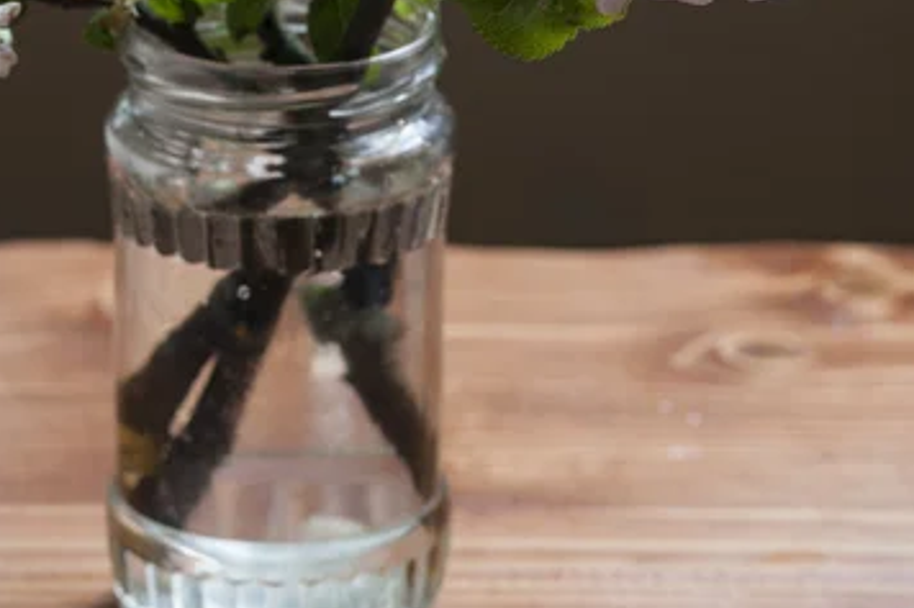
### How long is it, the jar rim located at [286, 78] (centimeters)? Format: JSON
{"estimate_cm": 7.2}

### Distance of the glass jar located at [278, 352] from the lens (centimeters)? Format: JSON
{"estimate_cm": 78.5}

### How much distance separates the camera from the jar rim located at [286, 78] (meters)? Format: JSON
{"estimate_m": 0.757}

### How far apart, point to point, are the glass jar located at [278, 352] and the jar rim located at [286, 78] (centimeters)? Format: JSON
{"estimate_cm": 7.2}

